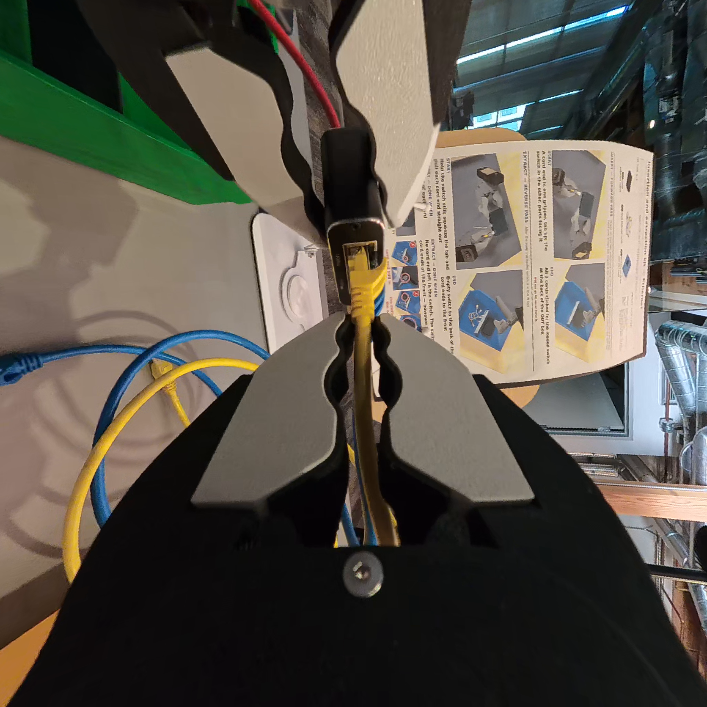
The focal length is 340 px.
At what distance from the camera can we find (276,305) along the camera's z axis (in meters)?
0.474

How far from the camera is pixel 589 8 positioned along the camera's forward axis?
359.8cm

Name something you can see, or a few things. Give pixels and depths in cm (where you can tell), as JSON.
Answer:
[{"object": "blue cord", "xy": [381, 302]}, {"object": "yellow ethernet cord", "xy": [365, 393]}, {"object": "switch", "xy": [347, 180], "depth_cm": 12.6}]

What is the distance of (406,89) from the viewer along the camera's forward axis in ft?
0.331

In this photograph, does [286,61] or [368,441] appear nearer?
[368,441]

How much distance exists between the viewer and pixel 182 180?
27.2 centimetres

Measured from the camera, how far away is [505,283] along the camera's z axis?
1.308 feet

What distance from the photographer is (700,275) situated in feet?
9.545

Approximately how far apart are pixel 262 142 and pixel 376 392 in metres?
0.328

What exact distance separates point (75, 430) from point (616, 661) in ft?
1.018

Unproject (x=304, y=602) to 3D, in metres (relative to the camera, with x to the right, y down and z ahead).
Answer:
(-0.007, 0.034, 0.049)

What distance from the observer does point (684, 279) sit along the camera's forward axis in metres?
3.207

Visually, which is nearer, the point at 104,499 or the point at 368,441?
the point at 368,441

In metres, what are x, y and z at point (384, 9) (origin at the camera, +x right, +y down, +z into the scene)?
(0.008, -0.090, 0.084)

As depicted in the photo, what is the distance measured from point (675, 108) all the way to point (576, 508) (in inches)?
187.76

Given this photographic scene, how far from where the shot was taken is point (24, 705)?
4.6 cm

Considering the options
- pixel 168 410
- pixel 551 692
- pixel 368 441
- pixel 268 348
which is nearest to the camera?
pixel 551 692

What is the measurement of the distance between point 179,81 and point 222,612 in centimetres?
12.7
